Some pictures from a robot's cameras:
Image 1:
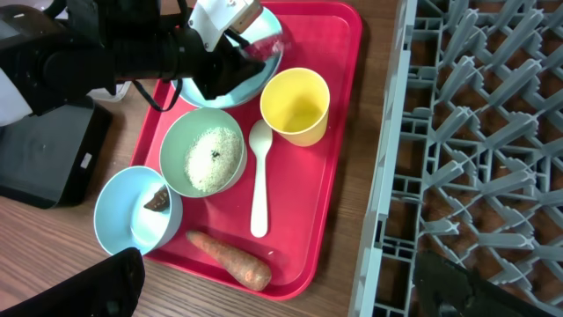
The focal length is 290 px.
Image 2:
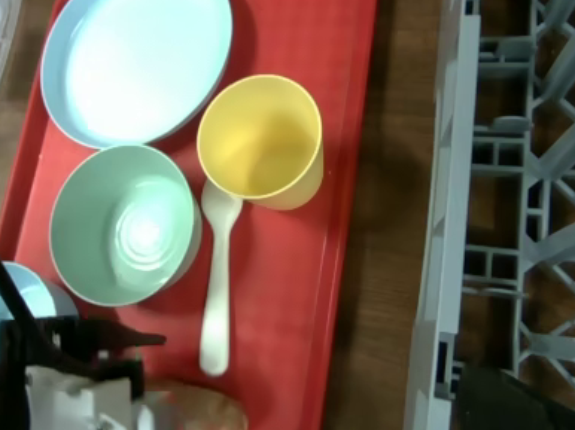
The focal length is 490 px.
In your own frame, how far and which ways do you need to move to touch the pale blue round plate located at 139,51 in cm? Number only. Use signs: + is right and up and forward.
[-8, +2, +38]
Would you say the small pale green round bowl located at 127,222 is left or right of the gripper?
left
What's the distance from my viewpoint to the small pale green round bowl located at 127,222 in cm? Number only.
39
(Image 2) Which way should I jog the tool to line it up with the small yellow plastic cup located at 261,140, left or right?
right
